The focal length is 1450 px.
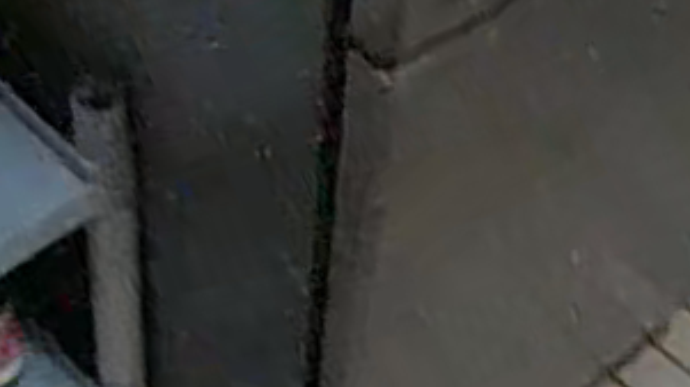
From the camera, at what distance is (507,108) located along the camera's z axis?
4.730 feet

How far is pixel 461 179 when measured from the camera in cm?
149.4

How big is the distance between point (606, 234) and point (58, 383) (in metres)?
0.622

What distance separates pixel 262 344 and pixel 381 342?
134 mm

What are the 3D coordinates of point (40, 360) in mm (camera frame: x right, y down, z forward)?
(-340, 187, 1612)

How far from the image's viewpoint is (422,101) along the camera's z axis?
1395 millimetres

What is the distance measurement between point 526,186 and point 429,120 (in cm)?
14.9

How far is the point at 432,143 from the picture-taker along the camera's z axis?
144.2 cm

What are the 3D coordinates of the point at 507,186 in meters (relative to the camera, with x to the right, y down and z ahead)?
(0.167, -0.008, 1.507)

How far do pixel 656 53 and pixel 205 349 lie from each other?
0.611m

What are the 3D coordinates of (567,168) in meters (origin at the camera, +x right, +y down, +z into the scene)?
(0.226, -0.026, 1.494)

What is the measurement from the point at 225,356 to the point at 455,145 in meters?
0.374

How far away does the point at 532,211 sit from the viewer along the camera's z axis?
5.003 feet

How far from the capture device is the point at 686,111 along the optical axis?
140.7cm

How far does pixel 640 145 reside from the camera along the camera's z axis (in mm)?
1459

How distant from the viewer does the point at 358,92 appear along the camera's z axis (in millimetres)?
1407

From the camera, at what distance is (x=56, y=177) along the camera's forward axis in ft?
4.364
